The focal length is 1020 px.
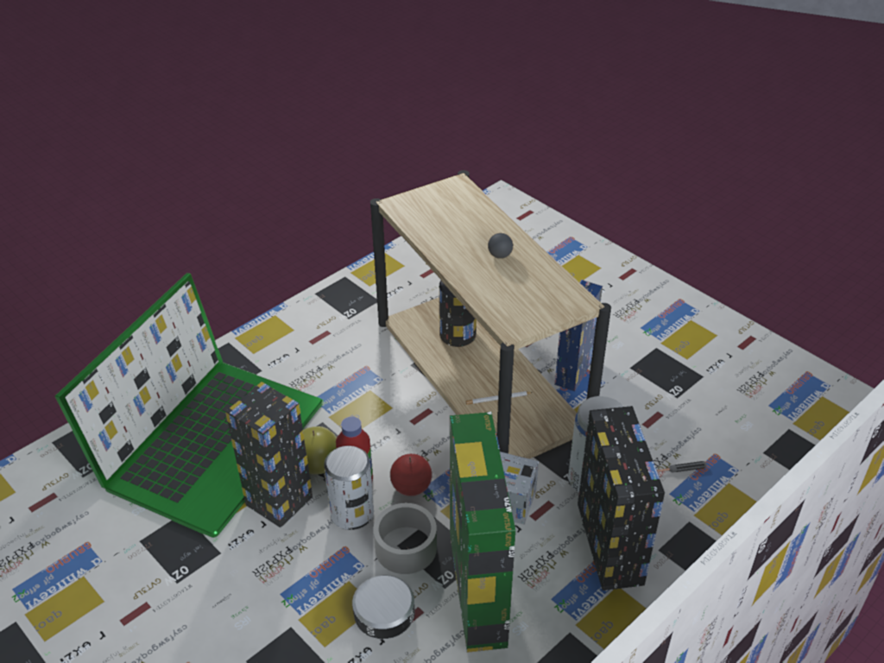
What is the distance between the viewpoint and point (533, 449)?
1.626 metres

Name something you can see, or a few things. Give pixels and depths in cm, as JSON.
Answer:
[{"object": "can", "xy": [349, 487], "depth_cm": 145.8}, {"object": "box", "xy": [270, 453], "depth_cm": 142.7}]

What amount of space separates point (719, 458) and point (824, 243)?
168.0cm

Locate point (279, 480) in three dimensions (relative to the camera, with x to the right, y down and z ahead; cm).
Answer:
(-23.5, 21.5, 147.4)

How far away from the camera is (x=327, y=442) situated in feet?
5.167

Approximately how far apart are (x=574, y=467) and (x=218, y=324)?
60.29 inches

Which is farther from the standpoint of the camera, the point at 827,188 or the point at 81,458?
the point at 827,188

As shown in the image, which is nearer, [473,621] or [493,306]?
[473,621]

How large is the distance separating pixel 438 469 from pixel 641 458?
38.0 centimetres

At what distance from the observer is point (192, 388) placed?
1725 mm

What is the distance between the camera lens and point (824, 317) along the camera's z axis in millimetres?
2824

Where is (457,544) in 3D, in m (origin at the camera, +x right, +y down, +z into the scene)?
(0.021, 0.291, 1.393)

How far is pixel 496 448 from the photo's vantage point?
1.300 metres

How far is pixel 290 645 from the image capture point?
1.387 m

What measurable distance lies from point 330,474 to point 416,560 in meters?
0.174

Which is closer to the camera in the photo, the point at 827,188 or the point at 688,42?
the point at 827,188

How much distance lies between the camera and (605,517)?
1385mm

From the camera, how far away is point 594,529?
4.792ft
